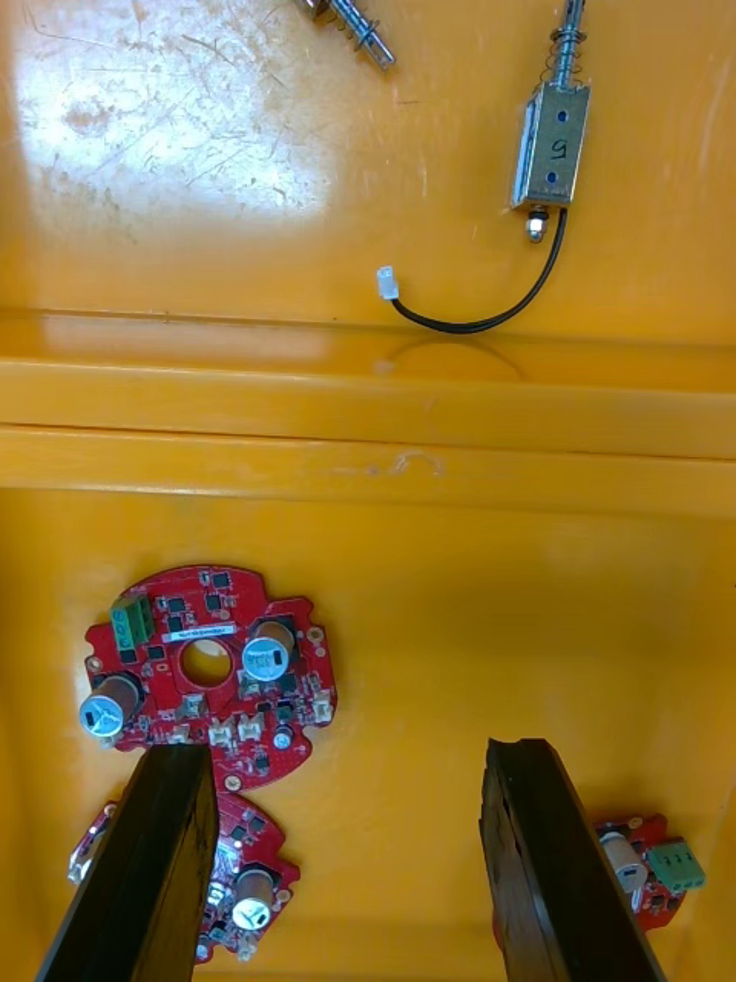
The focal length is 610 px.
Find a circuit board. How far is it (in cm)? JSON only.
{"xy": [279, 672], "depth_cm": 20.4}
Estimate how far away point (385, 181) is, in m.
0.177
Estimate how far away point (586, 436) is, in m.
0.135
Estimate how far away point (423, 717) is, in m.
0.237
